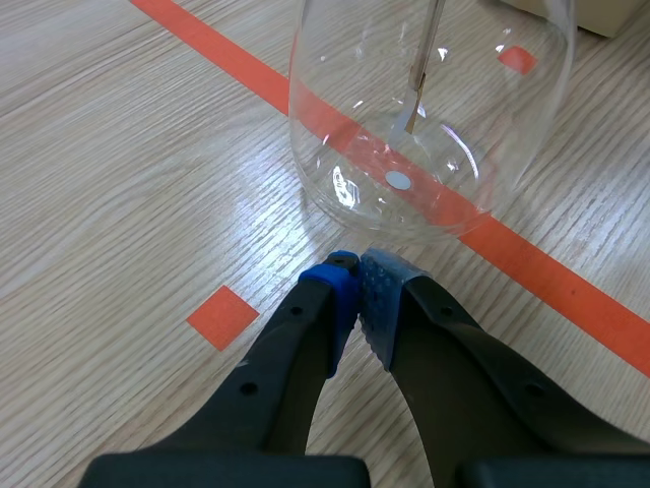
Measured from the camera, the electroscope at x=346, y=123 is 7.9 in away.
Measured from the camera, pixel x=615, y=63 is 8.8 in away.
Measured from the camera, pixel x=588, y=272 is 6.3 in away.
